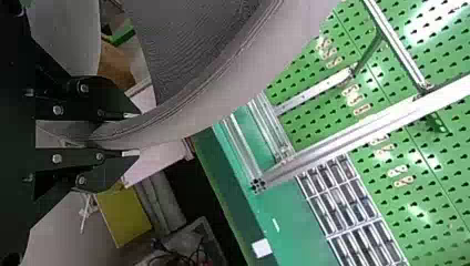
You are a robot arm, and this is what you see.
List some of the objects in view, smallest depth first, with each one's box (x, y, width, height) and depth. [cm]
- white label: [252, 238, 21, 20]; 29.3 cm
- metal roller track: [297, 155, 111, 111]; 91.3 cm

